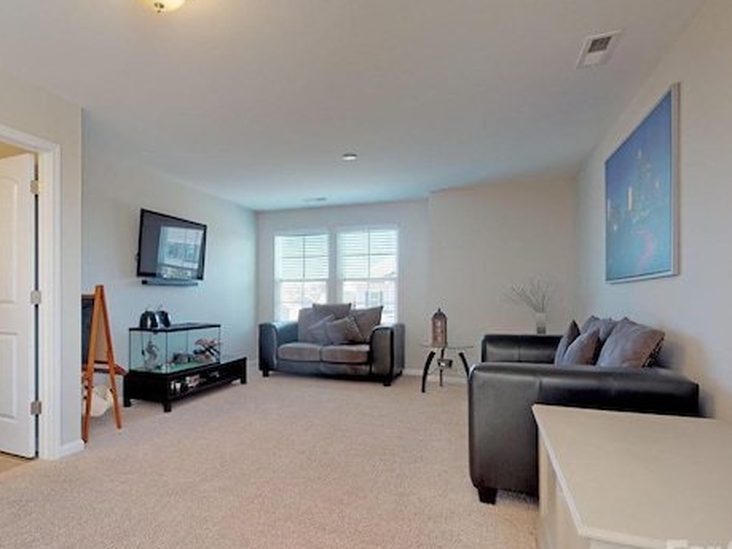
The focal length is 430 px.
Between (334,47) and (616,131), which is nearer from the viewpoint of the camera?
(334,47)

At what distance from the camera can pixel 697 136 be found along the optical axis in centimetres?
212

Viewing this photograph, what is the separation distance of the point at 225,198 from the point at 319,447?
152 inches

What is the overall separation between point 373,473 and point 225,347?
3780 millimetres

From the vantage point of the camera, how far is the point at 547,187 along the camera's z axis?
530 cm

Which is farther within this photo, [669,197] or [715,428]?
[669,197]

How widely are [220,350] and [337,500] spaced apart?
363 centimetres

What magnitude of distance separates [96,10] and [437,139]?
2580 mm

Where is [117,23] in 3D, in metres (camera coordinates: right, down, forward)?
(-1.18, -1.18, 1.95)

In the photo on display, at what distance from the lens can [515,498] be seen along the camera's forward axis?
2.30 meters

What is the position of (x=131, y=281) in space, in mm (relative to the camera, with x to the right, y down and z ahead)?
(-2400, 75, 4127)

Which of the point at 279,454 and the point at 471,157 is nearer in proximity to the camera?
the point at 279,454

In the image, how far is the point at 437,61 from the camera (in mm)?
2469

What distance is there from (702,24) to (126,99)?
312 centimetres

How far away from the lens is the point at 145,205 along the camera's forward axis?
14.2 feet

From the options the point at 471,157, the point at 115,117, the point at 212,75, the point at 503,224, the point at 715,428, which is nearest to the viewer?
the point at 715,428

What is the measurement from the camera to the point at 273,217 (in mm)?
6521

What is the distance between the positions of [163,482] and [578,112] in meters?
3.64

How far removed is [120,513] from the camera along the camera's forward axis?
1.91 meters

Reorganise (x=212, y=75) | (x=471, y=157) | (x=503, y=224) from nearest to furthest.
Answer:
(x=212, y=75) < (x=471, y=157) < (x=503, y=224)

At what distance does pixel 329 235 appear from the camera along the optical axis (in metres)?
6.30

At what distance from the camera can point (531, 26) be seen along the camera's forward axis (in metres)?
2.20

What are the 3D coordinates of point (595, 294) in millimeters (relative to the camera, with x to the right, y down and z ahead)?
(2037, 192, 4113)
